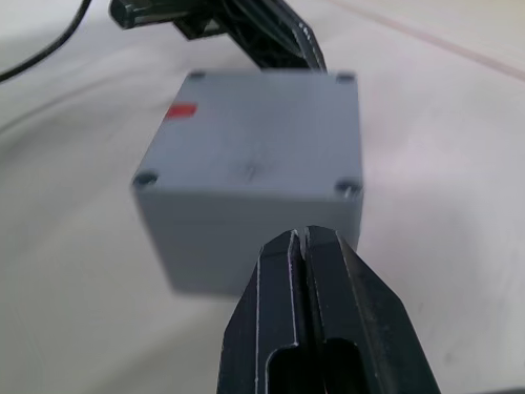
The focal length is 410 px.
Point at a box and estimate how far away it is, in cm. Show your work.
Position in the image: (251, 160)
Edge pixels: (132, 185), (362, 179)
Apparent size = √((362 - 132)² + (185 - 179)²) = 230 px
Physical size ≈ 6.2 cm
Distance from the camera = focal length · physical size / apparent size = 410 · 6.2 / 230 = 11.1 cm
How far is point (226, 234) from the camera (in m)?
0.119
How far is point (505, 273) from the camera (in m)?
0.165
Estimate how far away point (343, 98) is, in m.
0.136
